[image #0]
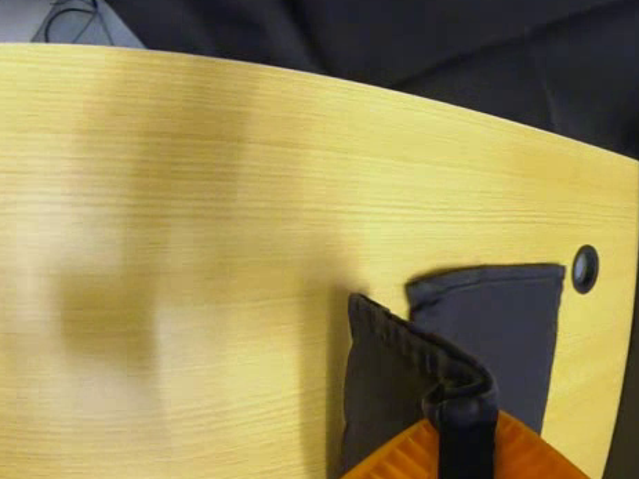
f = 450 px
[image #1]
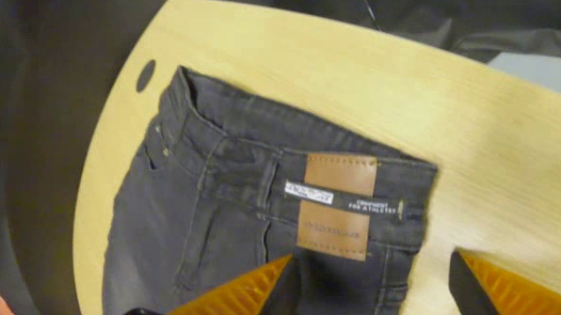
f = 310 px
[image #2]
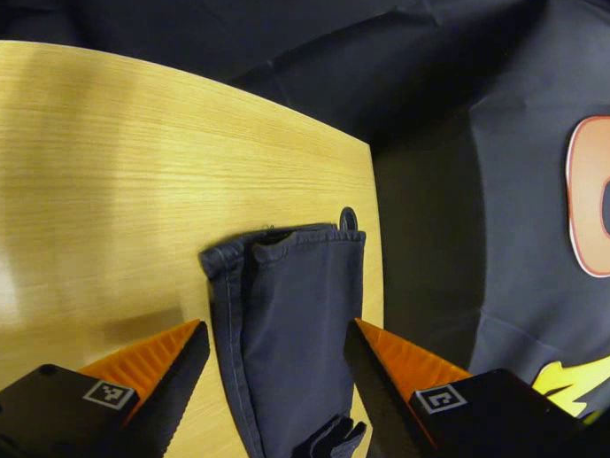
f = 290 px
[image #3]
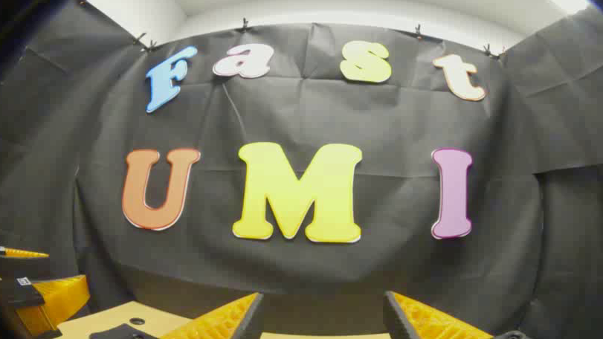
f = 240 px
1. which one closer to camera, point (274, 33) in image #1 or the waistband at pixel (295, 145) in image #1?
That's the waistband at pixel (295, 145) in image #1.
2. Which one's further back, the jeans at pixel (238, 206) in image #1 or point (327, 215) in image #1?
The jeans at pixel (238, 206) in image #1 sits farther back.
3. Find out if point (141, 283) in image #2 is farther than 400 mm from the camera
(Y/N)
N
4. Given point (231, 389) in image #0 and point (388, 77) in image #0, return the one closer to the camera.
Closer: point (231, 389) in image #0
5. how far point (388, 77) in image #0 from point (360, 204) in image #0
Just about 559 mm.
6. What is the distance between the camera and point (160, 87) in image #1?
355 mm from the camera.
